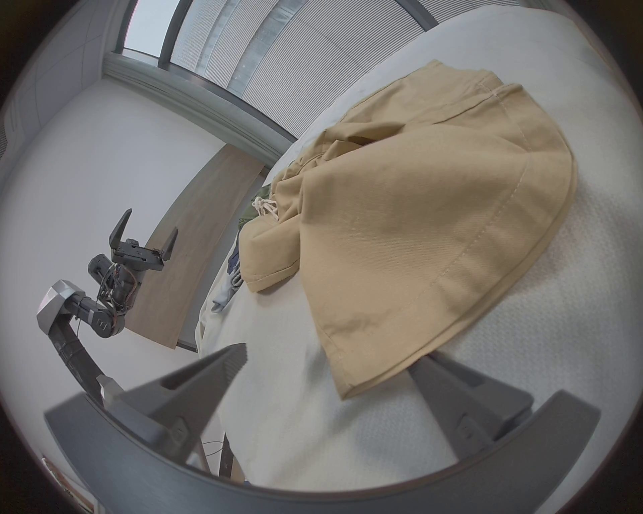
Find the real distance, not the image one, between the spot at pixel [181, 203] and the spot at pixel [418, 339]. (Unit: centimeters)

About 132.1 cm.

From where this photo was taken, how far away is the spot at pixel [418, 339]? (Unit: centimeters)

About 6.8 cm.

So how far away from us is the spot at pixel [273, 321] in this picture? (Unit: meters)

About 0.192 m.

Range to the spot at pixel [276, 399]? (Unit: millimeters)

About 124 mm.

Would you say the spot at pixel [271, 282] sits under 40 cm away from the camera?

Yes.

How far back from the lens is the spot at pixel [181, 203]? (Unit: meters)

About 0.905 m.

